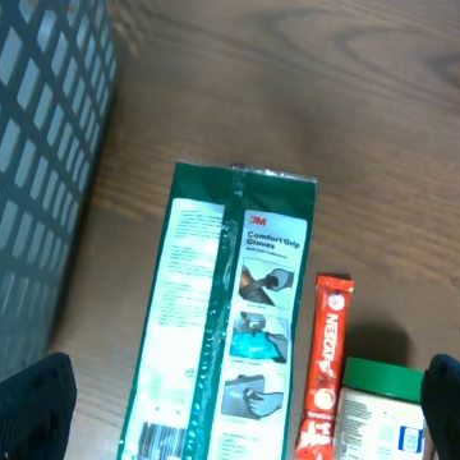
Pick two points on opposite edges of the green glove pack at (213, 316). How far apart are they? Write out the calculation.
Real size ~ 12.9 cm
Endpoints: (149, 309), (295, 326)
Size in pixels = sqrt((295 - 149)**2 + (326 - 309)**2) = 147 px
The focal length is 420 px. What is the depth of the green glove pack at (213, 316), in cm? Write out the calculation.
Distance from the camera = focal length * real size / size in pixels = 420 * 12.9 / 147 = 36.9 cm
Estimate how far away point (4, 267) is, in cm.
23.1
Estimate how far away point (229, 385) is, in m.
0.347
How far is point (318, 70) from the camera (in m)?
0.447
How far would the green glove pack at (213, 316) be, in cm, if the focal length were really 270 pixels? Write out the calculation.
Distance from the camera = focal length * real size / size in pixels = 270 * 12.9 / 147 = 23.7 cm
